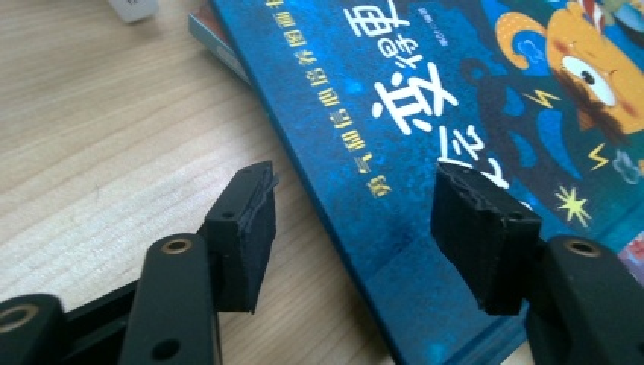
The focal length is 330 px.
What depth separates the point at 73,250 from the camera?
0.350 feet

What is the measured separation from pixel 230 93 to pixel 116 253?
76 mm

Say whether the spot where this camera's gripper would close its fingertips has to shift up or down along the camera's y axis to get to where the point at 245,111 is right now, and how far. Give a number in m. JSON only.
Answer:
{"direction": "up", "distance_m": 0.032}

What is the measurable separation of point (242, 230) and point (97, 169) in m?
0.079

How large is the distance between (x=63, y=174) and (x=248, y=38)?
80mm

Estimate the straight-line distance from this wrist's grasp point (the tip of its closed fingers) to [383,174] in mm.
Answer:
13

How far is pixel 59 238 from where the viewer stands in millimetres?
107

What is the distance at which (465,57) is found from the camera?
156 millimetres

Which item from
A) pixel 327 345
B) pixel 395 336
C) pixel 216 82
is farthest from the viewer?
pixel 216 82

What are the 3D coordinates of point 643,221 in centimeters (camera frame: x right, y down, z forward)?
(14.5, 1.8, 14.8)

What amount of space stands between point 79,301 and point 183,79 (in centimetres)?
9.0

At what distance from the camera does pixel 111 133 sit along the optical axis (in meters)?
0.123

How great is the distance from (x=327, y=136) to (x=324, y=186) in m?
0.019

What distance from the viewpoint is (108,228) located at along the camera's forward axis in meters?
0.112

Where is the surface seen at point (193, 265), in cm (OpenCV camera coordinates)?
(-2.4, 1.6, 6.2)

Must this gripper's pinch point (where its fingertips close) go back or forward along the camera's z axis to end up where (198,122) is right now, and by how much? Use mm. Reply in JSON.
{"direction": "forward", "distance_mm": 23}

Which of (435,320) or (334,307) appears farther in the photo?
(334,307)

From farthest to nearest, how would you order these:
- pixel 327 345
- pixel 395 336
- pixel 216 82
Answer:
pixel 216 82, pixel 327 345, pixel 395 336

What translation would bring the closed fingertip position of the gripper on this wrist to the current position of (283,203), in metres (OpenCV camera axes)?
(-0.025, 0.006, 0.021)

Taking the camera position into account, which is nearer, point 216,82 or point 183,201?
point 183,201

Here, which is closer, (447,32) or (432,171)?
(432,171)

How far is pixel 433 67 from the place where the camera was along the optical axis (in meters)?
0.145

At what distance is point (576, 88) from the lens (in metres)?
0.173

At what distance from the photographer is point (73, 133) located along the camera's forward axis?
0.119m

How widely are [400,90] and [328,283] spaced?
3.19 inches

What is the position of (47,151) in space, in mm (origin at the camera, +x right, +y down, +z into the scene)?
(-96, -11, 115)

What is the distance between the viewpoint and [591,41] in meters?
0.191
